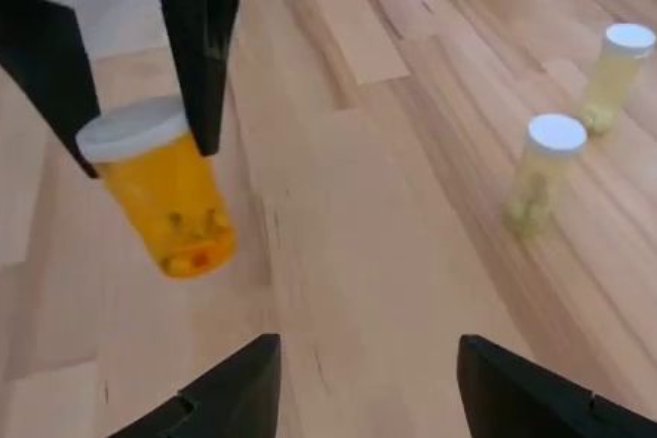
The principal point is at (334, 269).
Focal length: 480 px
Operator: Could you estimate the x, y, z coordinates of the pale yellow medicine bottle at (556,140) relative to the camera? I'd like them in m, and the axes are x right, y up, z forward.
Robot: (0.103, 0.060, 0.220)
